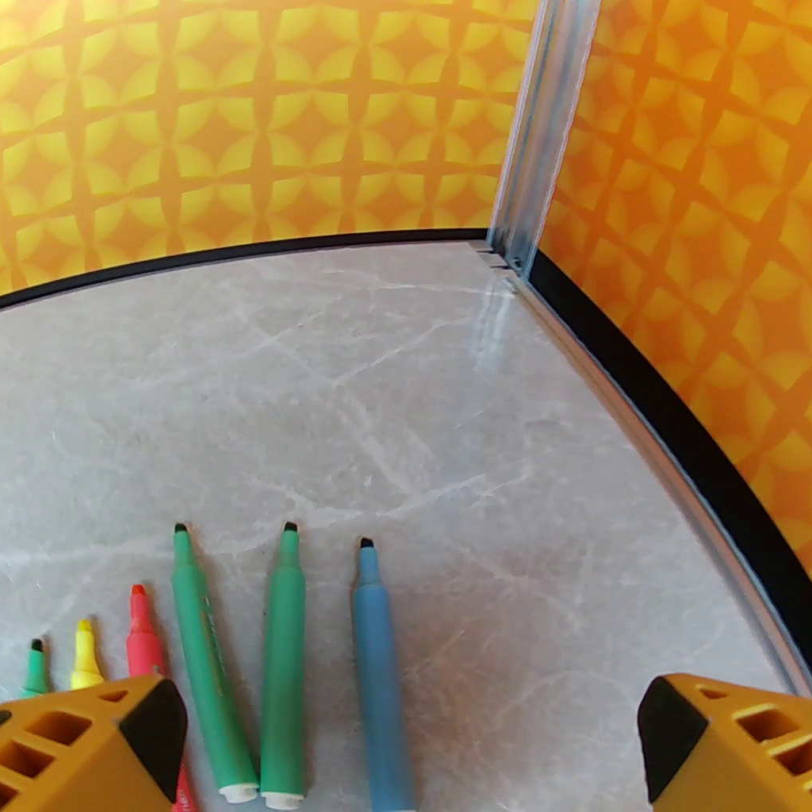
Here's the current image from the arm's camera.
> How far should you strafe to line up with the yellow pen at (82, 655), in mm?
128 millimetres to the left
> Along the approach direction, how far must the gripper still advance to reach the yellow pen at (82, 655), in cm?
roughly 5.2 centimetres
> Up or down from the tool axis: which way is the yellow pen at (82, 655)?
down
